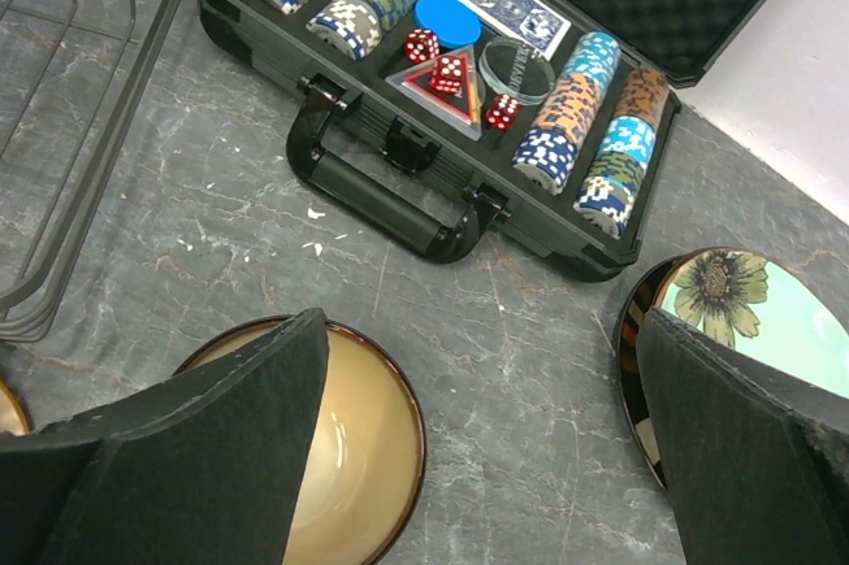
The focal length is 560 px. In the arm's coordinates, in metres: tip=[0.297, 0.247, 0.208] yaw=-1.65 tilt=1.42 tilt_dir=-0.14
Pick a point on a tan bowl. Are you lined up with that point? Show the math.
Tan bowl: pixel (367, 460)
Spot straight below the gripper: (368, 430)
Gap right in the picture ~ 0.002 m
Gap up in the picture ~ -0.013 m
Picture right, in the arm's axes = (cos(yaw), sin(yaw)) = (cos(-1.65), sin(-1.65)) = (-0.079, -0.997)
Picture up, in the arm's axes = (-sin(yaw), cos(yaw)) = (0.997, -0.079)
Move = gap right * picture right + gap up * picture up = 0.002 * (-0.079, -0.997) + (-0.013) * (0.997, -0.079) = (-0.013, -0.001) m
Target = tip + move = (0.297, 0.247) + (-0.013, -0.001) = (0.284, 0.246) m
Length of the move = sqrt((-0.013)**2 + (-0.001)**2) = 0.013 m
Lined up (within 0.02 m)? 0.013 < 0.02, so yes
